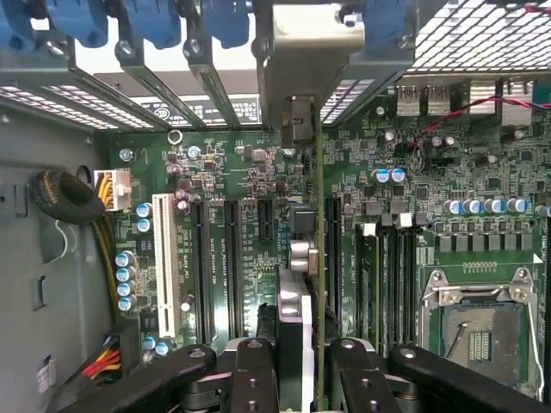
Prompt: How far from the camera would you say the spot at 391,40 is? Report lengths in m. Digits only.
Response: 0.10

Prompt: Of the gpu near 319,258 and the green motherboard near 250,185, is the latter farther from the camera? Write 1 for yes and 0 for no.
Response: 1

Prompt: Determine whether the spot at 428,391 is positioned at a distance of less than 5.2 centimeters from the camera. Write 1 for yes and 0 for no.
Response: 0

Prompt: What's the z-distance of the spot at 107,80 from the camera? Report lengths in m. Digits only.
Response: 0.11

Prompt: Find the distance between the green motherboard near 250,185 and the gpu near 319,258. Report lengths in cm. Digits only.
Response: 10

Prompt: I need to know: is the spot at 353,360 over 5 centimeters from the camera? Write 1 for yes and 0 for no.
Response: 1

